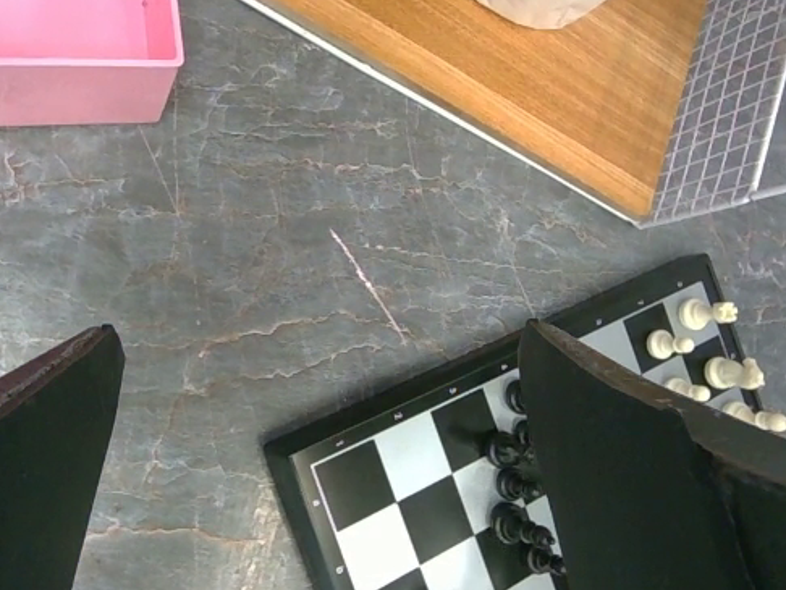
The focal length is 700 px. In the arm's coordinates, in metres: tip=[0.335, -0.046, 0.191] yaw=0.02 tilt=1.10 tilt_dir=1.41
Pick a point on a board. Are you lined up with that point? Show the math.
Board: pixel (385, 472)
Spot straight below the gripper: (188, 365)
Offset right in the image ~ 0.090 m
Offset up in the image ~ -0.049 m
Image right, in the arm's axes = (cos(yaw), sin(yaw)) = (cos(0.02), sin(0.02)) = (1.000, 0.020)
Image up, in the arm's axes = (-sin(yaw), cos(yaw)) = (-0.020, 1.000)
Move = offset right * image right + offset up * image up = 0.090 * (1.000, 0.020) + (-0.049) * (-0.020, 1.000) = (0.091, -0.047) m
New position = tip + move = (0.335, -0.046) + (0.091, -0.047) = (0.426, -0.093) m
Distance to move = sqrt(0.091**2 + (-0.047)**2) = 0.102 m
Lined up (within 0.02 m)? 0.102 >= 0.02, so no
